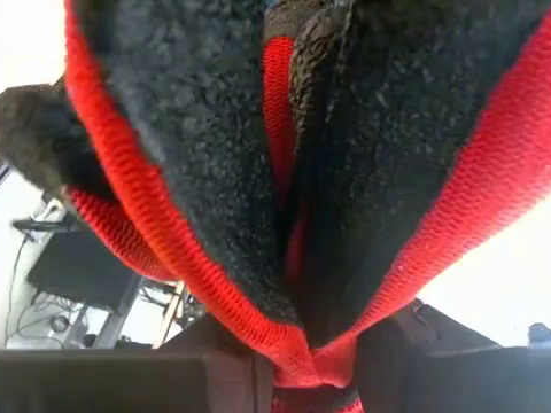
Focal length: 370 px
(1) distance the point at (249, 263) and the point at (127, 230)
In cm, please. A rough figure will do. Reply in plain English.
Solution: approx 2 centimeters
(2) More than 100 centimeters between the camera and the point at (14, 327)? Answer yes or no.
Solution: Yes
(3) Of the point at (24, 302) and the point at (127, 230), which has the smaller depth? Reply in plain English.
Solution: It's the point at (127, 230).
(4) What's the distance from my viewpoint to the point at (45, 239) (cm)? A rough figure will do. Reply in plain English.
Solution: It's about 227 centimeters away.
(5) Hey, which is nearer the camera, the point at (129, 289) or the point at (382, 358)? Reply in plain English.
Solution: The point at (382, 358), it seems.
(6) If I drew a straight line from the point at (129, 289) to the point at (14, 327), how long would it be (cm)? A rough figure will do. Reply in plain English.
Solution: approx 71 centimeters
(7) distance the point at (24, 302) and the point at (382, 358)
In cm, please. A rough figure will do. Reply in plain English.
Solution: Straight line: 274 centimeters.
